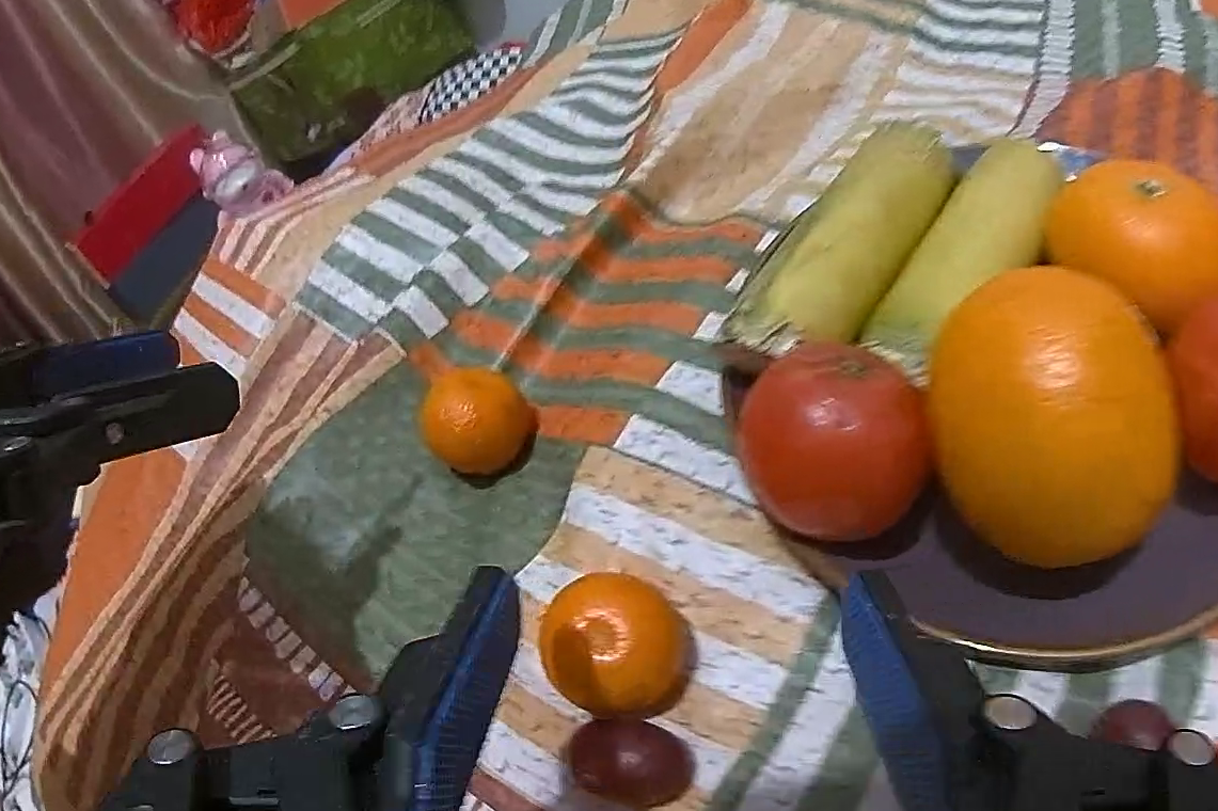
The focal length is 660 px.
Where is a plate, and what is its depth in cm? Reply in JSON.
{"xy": [1214, 542], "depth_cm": 12.0}
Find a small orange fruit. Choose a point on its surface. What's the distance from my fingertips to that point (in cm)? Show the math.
Where the fingertips would meet: at (682, 606), depth ≈ 12.9 cm
Small orange fruit: at (478, 422), depth ≈ 20.9 cm
Forward = object depth - fingertip depth = 20.9 - 12.9 = 8.0 cm
Right of the fingertips ≈ -6.6 cm
Down from the fingertips ≈ -3.7 cm
Total distance = √(forward² + right² + down²) = √(8.0² + (-6.6)² + (-3.7)²) = 11.0 cm
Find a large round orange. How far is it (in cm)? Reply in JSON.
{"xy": [1047, 397], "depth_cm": 11.2}
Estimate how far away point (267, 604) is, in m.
0.179
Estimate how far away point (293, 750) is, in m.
0.064
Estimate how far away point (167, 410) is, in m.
0.125
